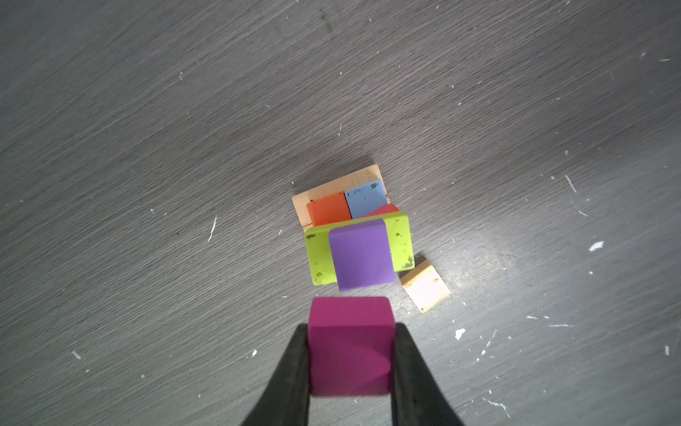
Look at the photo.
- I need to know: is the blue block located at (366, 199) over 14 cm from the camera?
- Yes
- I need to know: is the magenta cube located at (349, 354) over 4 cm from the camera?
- Yes
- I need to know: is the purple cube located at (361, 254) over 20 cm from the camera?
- No
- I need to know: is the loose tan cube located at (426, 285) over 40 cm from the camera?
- No
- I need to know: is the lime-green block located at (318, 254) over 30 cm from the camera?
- No
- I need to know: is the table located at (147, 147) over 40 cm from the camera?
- No
